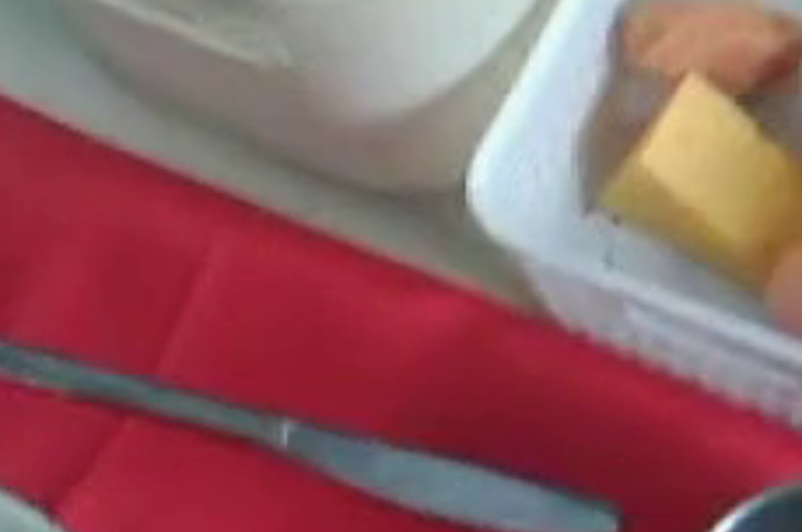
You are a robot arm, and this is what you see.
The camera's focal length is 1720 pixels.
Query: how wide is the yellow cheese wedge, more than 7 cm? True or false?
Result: false
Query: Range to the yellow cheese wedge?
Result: roughly 47.6 cm
